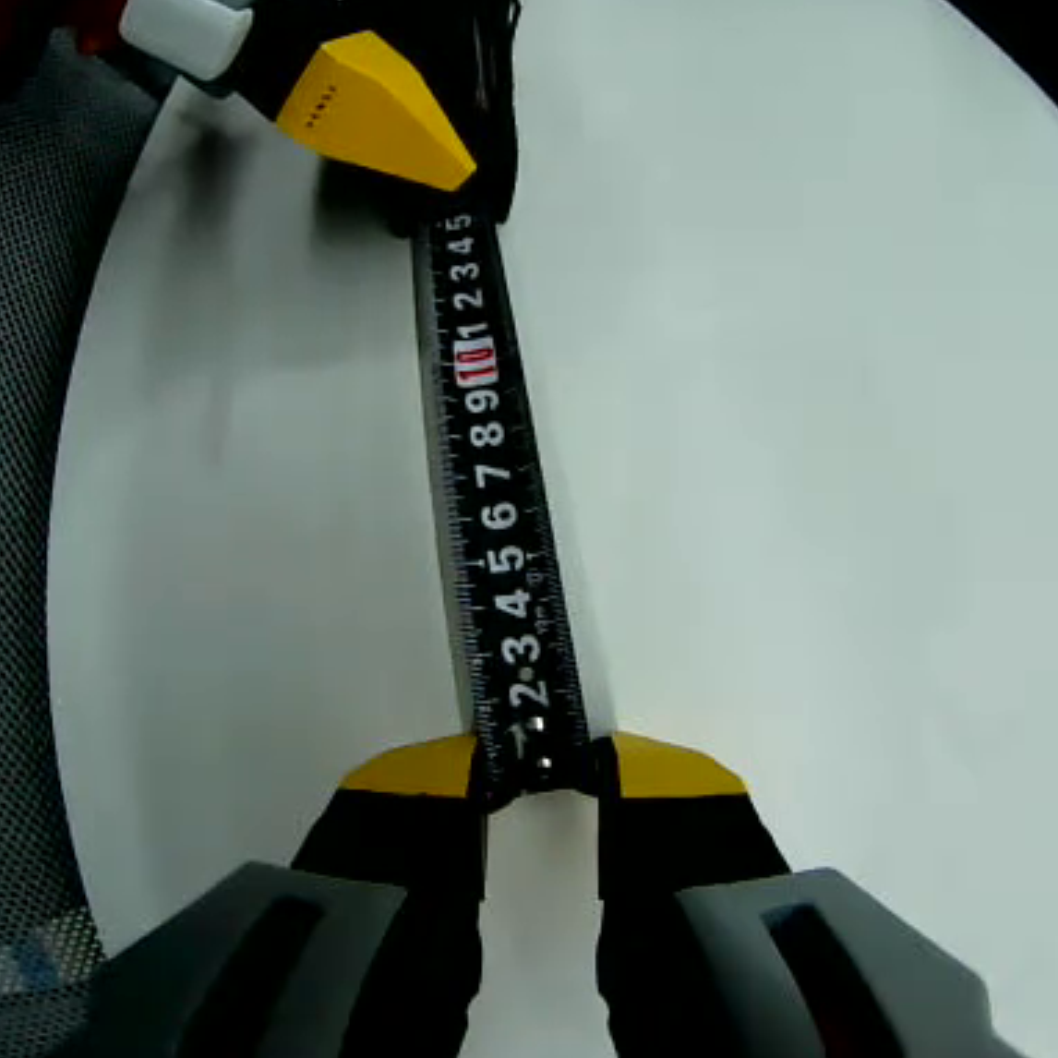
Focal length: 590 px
Would the black tape measure go between two walls 1 cm apart? no
the depth at the black tape measure? 12.2 cm
